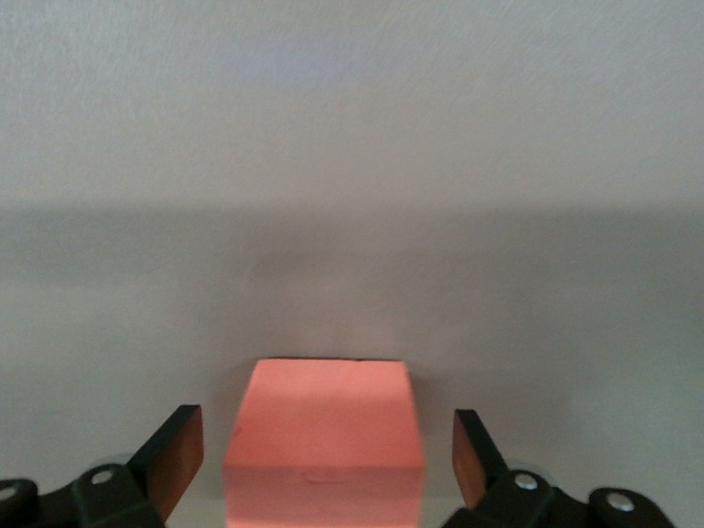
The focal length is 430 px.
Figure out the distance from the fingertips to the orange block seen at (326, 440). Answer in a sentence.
The gap from the gripper tips to the orange block seen at (326, 440) is around 2.3 centimeters.

